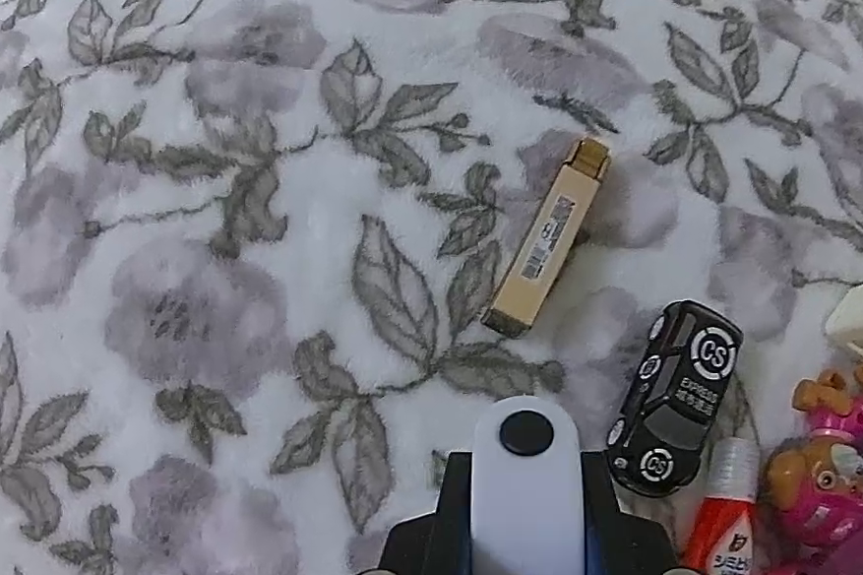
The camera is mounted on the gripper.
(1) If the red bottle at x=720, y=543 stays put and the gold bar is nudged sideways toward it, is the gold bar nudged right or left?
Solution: right
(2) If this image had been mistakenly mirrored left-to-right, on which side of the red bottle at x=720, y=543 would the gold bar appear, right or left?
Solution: right
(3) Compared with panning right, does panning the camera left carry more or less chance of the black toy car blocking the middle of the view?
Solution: less
